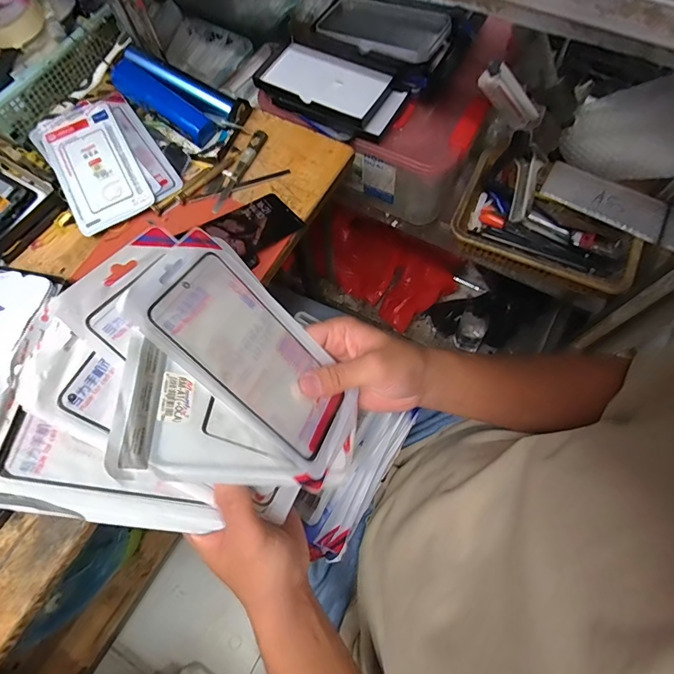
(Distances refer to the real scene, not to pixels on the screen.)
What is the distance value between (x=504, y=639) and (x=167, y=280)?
29.8cm

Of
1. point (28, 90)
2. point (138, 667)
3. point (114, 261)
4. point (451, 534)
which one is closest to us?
point (114, 261)

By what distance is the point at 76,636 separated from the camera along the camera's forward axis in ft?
2.729

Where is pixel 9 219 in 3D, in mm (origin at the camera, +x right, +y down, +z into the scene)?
(-377, -136, 476)

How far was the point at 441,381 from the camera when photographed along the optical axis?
367 mm

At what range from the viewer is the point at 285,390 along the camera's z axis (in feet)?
1.021

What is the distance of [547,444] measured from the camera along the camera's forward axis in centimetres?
31.9

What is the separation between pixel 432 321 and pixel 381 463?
694mm

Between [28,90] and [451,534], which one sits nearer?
[451,534]

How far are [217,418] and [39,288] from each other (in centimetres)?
32.5

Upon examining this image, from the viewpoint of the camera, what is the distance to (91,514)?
24.9cm

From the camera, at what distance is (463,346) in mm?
983

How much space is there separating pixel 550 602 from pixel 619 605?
0.125 feet

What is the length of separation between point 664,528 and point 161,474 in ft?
0.893

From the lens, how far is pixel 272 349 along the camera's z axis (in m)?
0.309

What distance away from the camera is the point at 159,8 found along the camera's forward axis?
0.724 m

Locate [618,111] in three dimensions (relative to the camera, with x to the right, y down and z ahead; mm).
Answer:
(363, -291, 533)

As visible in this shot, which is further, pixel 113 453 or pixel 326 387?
pixel 326 387

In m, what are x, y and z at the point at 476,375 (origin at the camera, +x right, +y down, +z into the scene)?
(0.127, 0.035, 0.377)

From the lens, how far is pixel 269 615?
282mm

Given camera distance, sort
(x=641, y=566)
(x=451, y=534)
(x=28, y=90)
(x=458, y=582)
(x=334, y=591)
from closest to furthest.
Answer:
(x=641, y=566)
(x=458, y=582)
(x=451, y=534)
(x=334, y=591)
(x=28, y=90)

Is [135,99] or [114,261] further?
[135,99]

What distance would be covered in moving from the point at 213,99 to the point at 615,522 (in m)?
0.594
